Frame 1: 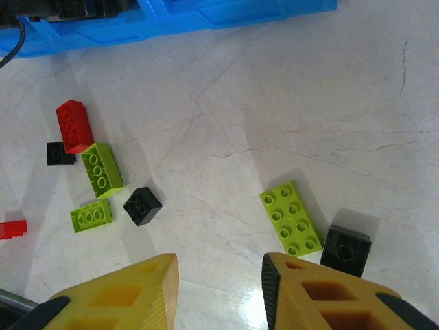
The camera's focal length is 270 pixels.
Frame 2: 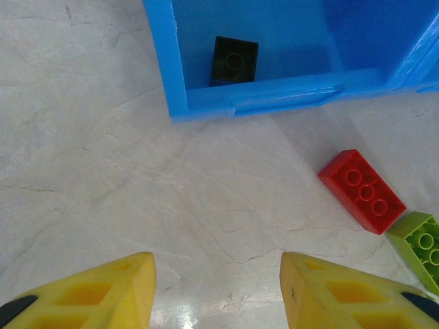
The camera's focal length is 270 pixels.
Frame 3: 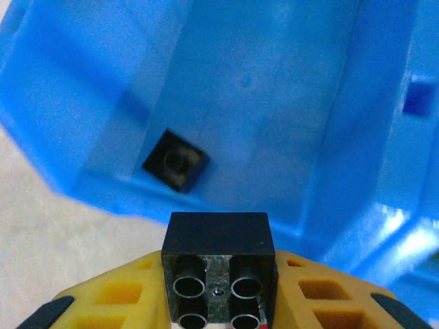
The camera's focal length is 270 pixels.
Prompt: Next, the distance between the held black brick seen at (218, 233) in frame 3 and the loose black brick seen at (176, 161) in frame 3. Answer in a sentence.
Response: distance from the held black brick seen at (218, 233) in frame 3 to the loose black brick seen at (176, 161) in frame 3 is roughly 3.9 in

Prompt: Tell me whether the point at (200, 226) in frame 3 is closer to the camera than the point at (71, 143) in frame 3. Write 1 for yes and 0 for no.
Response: 1

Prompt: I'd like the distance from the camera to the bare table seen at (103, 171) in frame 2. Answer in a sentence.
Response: In camera coordinates, the bare table seen at (103, 171) in frame 2 has a depth of 8.3 in.

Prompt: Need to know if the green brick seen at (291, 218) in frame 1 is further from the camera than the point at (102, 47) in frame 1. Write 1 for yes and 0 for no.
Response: 0

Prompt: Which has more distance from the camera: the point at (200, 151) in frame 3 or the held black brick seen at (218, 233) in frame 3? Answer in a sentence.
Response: Depth comparison of the held black brick seen at (218, 233) in frame 3 and the point at (200, 151) in frame 3: the farther is the point at (200, 151) in frame 3.

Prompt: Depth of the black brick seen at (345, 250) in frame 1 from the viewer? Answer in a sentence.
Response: The black brick seen at (345, 250) in frame 1 has a depth from the camera of 8.5 in.

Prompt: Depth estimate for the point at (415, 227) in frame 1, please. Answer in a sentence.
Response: The distance between the camera and the point at (415, 227) in frame 1 comes out to 8.4 in.

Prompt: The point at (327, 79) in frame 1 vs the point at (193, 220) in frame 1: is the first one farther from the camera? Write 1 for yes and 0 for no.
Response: 0

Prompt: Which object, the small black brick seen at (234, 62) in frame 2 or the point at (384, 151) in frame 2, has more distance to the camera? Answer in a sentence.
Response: For the small black brick seen at (234, 62) in frame 2 versus the point at (384, 151) in frame 2, the deeper object is the point at (384, 151) in frame 2.

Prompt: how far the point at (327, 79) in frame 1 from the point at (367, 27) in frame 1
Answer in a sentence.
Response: The actual distance between the point at (327, 79) in frame 1 and the point at (367, 27) in frame 1 is close to 2.0 in.

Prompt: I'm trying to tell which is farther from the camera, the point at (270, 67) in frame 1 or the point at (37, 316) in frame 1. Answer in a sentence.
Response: Depth comparison of the point at (270, 67) in frame 1 and the point at (37, 316) in frame 1: the farther is the point at (270, 67) in frame 1.

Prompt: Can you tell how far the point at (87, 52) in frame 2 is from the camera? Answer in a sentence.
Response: The depth at the point at (87, 52) in frame 2 is 8.3 in.

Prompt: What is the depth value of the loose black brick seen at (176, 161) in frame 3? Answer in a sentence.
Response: In camera coordinates, the loose black brick seen at (176, 161) in frame 3 has a depth of 6.8 in.

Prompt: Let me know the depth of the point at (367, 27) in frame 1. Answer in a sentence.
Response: The distance between the lens and the point at (367, 27) in frame 1 is 8.9 in.

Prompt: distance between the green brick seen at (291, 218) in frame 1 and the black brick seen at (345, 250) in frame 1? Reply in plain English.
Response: Straight-line distance, the green brick seen at (291, 218) in frame 1 to the black brick seen at (345, 250) in frame 1: 1.9 in.

